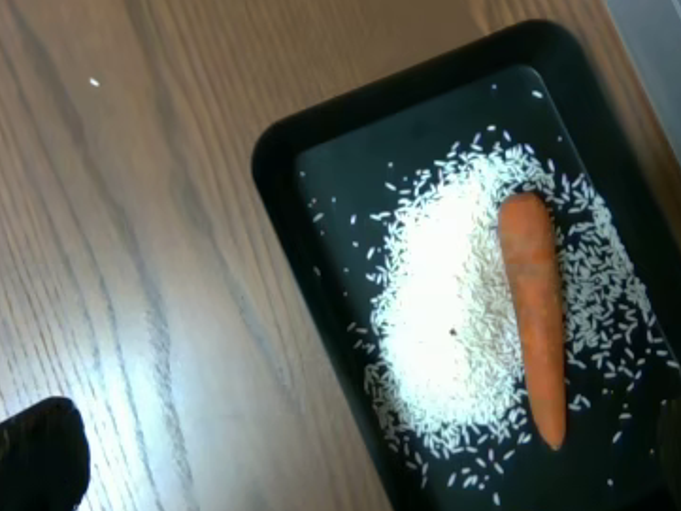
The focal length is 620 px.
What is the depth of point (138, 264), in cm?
34.1
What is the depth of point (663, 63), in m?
0.335
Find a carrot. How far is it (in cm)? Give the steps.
Location: (527, 229)
Edges: (521, 195), (559, 447)
Span in the image = √((559 − 521)² + (447 − 195)²) = 255 px
Real span ≈ 13.8 cm
Depth = focal length × real span ÷ span in the image = 620 × 13.8 ÷ 255 = 33.6 cm
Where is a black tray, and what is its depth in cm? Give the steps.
Location: (372, 134)
Edges: (344, 390), (676, 248)
Span in the image = √((676 − 344)² + (390 − 248)²) = 361 px
Real span ≈ 20.1 cm
Depth = focal length × real span ÷ span in the image = 620 × 20.1 ÷ 361 = 34.5 cm
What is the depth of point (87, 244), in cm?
34.2
